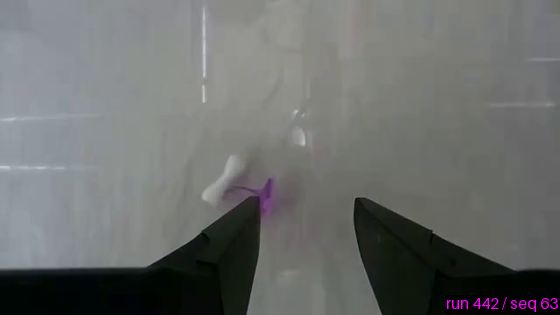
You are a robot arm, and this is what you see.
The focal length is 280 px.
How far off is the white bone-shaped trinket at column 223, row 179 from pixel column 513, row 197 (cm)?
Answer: 14.2
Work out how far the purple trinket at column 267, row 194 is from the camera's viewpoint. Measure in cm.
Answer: 13.4
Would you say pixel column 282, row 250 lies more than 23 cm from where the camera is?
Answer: Nope
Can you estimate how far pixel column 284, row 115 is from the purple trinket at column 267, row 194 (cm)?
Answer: 3.9
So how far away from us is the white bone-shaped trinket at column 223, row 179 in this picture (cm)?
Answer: 13.3
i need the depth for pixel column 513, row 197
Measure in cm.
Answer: 13.8
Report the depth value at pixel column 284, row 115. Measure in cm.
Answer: 13.5
